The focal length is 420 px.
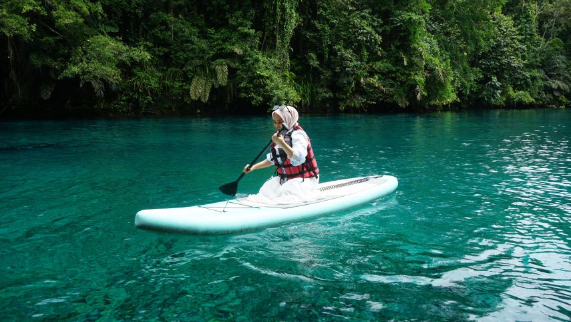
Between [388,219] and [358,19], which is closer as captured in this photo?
[388,219]

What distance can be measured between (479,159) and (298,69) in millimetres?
14953

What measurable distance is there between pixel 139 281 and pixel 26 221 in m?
2.36

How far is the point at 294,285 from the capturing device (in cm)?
335

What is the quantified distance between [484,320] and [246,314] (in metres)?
1.60

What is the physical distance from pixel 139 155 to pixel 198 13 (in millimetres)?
14568

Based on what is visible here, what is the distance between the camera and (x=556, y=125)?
16875 millimetres

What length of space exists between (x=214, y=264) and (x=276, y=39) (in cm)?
1821

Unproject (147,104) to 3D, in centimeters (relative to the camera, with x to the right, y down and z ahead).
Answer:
(-652, -269, 2012)

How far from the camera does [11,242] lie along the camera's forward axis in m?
4.26

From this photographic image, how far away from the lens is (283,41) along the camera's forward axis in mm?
20625

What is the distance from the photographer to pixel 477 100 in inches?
1184

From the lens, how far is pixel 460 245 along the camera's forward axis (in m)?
4.21

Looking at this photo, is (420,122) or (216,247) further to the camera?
(420,122)

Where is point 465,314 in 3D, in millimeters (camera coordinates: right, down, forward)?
(1234, 1047, 2908)

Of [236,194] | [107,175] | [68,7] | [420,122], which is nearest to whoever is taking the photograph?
[236,194]

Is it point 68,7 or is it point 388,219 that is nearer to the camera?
point 388,219

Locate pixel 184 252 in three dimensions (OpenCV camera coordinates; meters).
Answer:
(-0.96, 0.87, 4.04)

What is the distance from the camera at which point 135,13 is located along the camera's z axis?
789 inches

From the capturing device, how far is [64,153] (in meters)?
9.60

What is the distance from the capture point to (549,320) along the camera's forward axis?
111 inches

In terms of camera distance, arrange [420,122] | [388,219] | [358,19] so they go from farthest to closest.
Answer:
[358,19], [420,122], [388,219]

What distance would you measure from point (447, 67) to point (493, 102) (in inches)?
281
